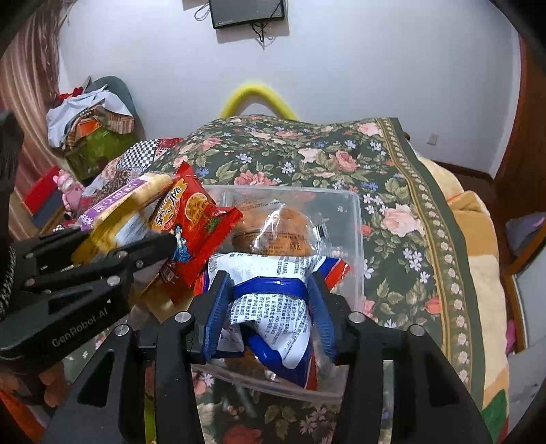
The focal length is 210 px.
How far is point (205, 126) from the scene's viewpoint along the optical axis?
520mm

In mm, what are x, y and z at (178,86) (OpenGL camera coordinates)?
(-576, 920, -1077)

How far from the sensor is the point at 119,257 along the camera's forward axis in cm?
9.9

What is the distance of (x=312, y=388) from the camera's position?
0.082 metres

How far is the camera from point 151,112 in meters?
1.214

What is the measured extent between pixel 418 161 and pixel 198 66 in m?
1.301

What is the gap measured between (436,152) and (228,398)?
5.946 feet

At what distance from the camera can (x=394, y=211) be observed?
23.6 centimetres

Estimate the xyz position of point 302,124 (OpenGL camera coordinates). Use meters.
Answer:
(0.108, 0.308, -0.576)

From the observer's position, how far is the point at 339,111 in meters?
1.119

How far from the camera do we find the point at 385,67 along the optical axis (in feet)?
2.697

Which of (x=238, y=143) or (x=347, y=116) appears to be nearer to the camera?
(x=238, y=143)

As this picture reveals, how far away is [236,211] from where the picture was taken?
14.6 cm

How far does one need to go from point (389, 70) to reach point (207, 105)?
116.9 centimetres

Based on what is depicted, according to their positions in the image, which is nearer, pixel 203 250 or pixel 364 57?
pixel 203 250

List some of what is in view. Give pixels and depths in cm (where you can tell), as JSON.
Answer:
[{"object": "clear plastic bin", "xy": [355, 219]}, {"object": "floral bedspread", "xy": [392, 191], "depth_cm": 25.8}, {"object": "white-and-blue packet", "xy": [273, 301], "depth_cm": 9.5}]

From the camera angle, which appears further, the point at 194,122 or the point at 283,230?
the point at 194,122

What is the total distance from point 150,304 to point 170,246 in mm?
68
